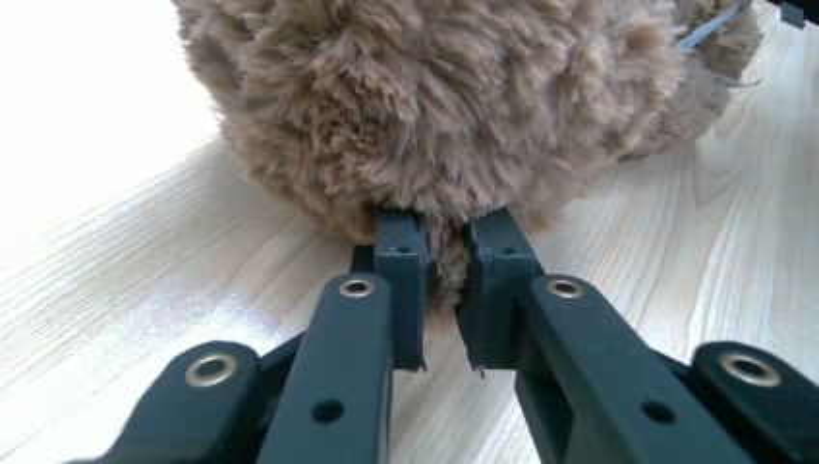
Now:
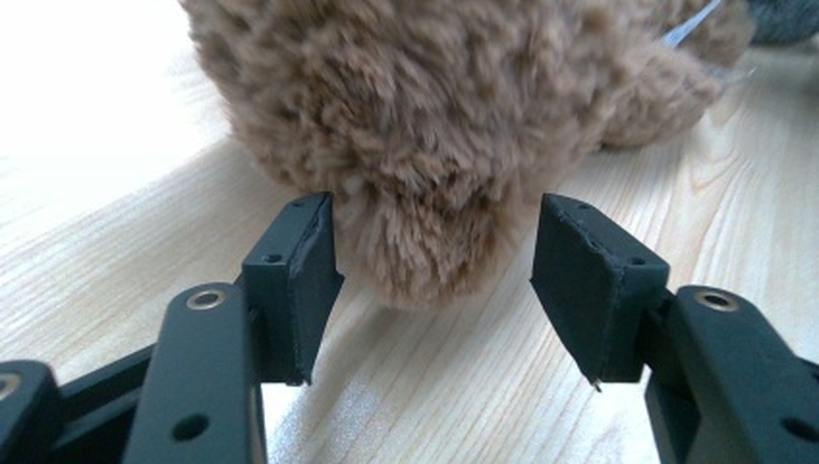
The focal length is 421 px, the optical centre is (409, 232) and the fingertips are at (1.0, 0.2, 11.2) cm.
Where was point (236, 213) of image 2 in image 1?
[217, 221]
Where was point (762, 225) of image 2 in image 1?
[765, 244]
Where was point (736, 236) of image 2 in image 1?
[740, 256]
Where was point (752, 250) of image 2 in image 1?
[756, 270]
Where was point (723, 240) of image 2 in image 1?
[727, 260]
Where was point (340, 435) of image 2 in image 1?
out of view
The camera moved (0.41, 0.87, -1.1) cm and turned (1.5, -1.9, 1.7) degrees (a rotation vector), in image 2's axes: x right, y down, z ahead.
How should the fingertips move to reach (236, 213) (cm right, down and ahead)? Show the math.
In image 1: (217, 221)
Lens distortion: small
Without the rotation = (217, 221) rotated by (-1.5, 1.9, -1.7) degrees = (234, 238)
Shift in y = 238 - 213 = 25 px
Pixels from centre = 238 - 232 = 6 px
Depth = (focal length · move down - pixels from centre · move ahead) / shift = (421 · 0.87 - 6 · (-1.1)) / 25 = (366.27 - (-6.6)) / 25 = 372.87 / 25 = 14.9 cm
Right of the camera = (x - centre x) · depth / focal length = (236 - 409) · 14.9 / 421 = -6.1 cm
Down from the camera = (y - centre y) · depth / focal length = (213 - 232) · 14.9 / 421 = -0.7 cm
Offset = (right, down, depth) - fingertips = (-6.1, -0.7, 14.9) - (1.0, 0.2, 11.2) = (-7.1, -0.9, 3.7) cm
Would closing now pinch that exact spot? no
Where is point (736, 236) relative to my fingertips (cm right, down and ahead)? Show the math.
In image 1: (740, 256)
Lens distortion: small
Without the rotation = (740, 256) rotated by (-1.5, 1.9, -1.7) degrees = (765, 258)
Shift in x = 765 - 736 = 29 px
Pixels from centre = 765 - 409 = 356 px
Depth = (focal length · move right - pixels from centre · move ahead) / shift = (421 · 0.41 - 356 · (-1.1)) / 29 = (172.61 - (-391.6)) / 29 = 564.21 / 29 = 19.5 cm
Right of the camera ≈ 15.4 cm
Down from the camera ≈ 0.2 cm
Offset = (right, down, depth) - fingertips = (15.4, 0.2, 19.5) - (1.0, 0.2, 11.2) = (14.4, 0.0, 8.3) cm
Would closing now pinch that exact spot? no
